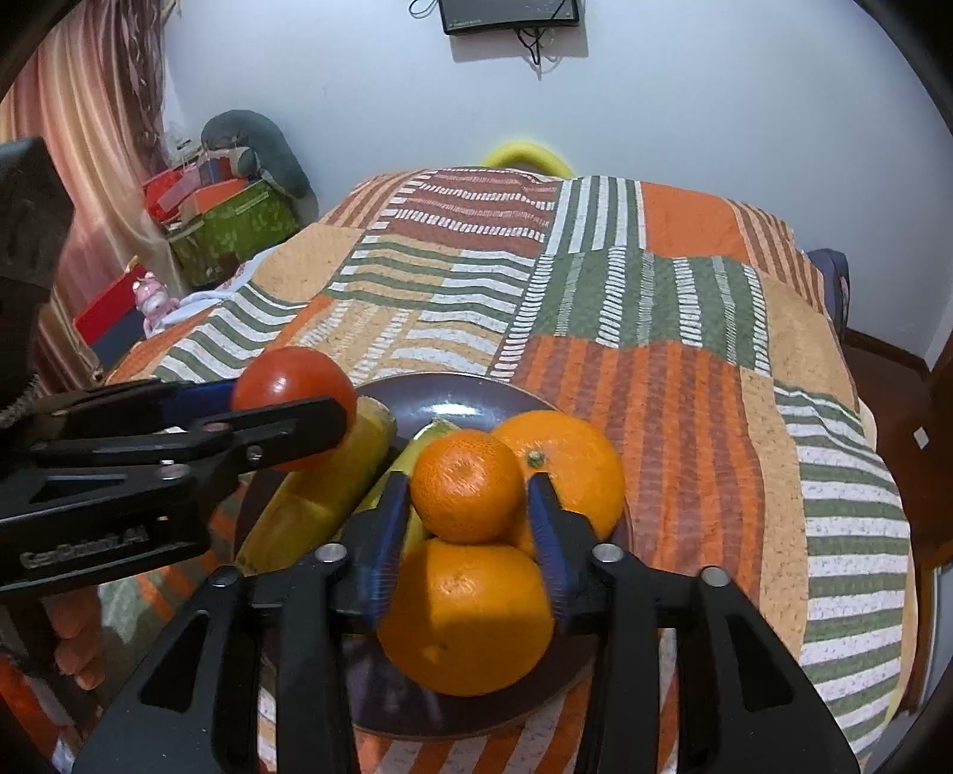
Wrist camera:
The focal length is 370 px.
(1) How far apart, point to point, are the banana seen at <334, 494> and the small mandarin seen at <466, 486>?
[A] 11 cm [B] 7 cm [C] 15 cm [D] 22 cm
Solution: [B] 7 cm
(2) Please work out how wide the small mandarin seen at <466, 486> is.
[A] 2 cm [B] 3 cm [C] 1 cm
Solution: [B] 3 cm
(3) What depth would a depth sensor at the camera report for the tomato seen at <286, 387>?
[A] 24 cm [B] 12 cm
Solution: [B] 12 cm
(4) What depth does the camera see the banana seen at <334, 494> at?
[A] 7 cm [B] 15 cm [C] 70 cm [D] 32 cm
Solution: [B] 15 cm
